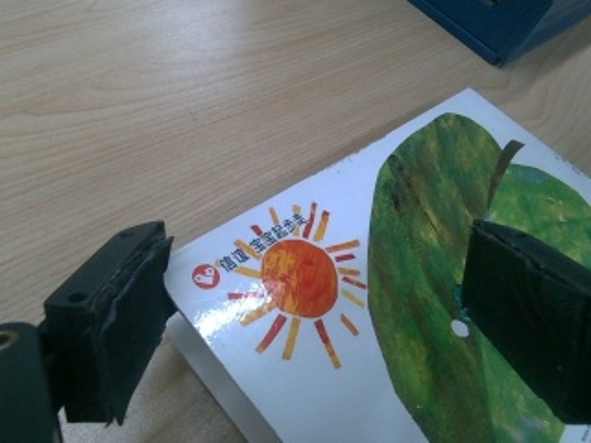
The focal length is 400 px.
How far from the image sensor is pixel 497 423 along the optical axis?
0.364ft

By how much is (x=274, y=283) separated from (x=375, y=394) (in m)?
0.034

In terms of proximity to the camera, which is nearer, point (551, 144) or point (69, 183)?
point (69, 183)

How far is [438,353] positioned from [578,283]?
0.184ft

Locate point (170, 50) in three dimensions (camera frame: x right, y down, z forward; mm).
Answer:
(-61, -84, 192)

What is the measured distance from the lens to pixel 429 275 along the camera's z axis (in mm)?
115

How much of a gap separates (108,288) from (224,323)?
0.030 metres

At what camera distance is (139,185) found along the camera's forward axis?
5.94 inches

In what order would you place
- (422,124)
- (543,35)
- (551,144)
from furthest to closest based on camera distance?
(543,35), (551,144), (422,124)

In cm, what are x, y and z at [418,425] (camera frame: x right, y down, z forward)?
(3.2, 5.3, 10.6)

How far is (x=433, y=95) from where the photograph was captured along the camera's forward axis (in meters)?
0.216

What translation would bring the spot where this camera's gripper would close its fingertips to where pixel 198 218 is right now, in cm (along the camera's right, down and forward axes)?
(-4.1, -0.7, 3.7)

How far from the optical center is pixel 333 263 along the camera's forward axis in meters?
0.105

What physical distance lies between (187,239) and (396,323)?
7.7cm

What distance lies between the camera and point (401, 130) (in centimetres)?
16.2

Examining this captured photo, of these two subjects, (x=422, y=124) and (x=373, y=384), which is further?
(x=422, y=124)

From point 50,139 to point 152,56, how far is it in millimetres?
65

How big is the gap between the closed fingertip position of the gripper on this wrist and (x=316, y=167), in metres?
0.068

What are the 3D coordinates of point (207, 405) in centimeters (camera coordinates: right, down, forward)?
(-2.7, 5.6, 12.0)

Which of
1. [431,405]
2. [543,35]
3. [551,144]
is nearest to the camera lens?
[431,405]

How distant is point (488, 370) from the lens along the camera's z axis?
0.349ft

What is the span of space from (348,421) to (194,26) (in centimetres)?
19.7

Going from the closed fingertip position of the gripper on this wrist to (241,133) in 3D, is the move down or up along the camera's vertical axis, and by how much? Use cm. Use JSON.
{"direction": "up", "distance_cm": 4.5}

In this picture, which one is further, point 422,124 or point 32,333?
point 422,124

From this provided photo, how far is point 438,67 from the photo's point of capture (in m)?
0.230

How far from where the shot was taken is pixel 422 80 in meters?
0.221

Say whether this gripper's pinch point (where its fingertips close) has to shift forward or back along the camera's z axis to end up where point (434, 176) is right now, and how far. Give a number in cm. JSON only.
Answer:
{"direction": "forward", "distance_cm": 4.0}
